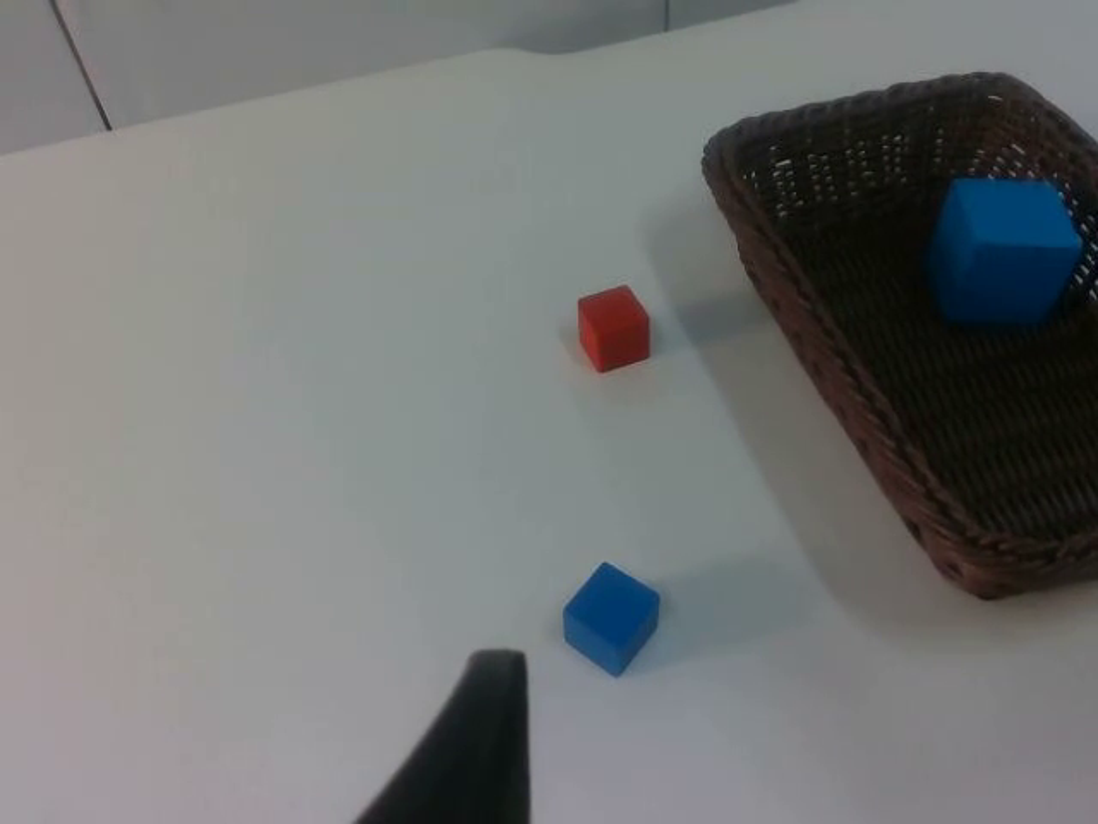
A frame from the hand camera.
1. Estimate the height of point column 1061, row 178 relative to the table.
5.3cm
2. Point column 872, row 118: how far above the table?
6.3cm
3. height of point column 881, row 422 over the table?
6.8cm
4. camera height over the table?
39.5cm
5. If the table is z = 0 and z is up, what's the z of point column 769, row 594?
0.0cm
